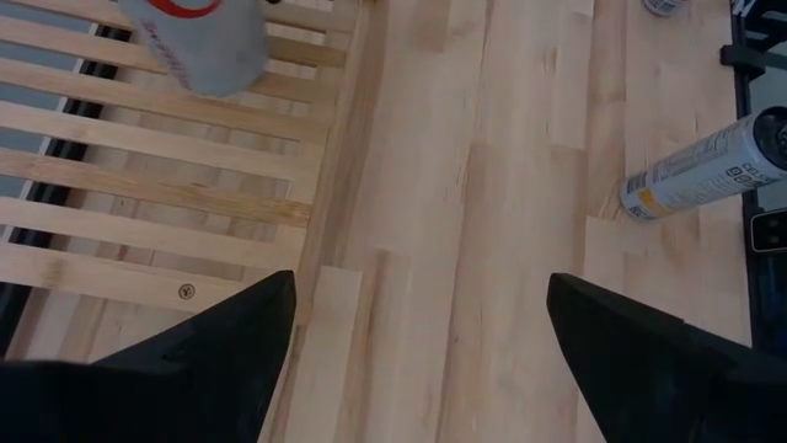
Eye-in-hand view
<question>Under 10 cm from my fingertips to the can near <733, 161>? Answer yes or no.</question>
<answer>No</answer>
